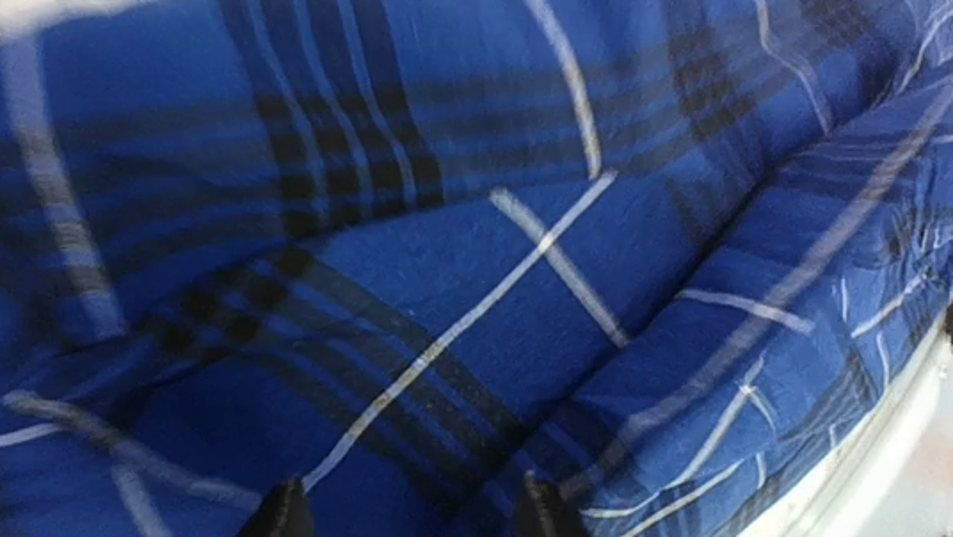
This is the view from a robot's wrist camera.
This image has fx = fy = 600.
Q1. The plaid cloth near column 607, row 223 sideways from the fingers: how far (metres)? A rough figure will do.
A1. 0.05 meters to the right

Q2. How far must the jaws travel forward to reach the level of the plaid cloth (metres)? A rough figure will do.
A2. 0.08 meters

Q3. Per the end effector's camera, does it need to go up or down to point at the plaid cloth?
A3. up

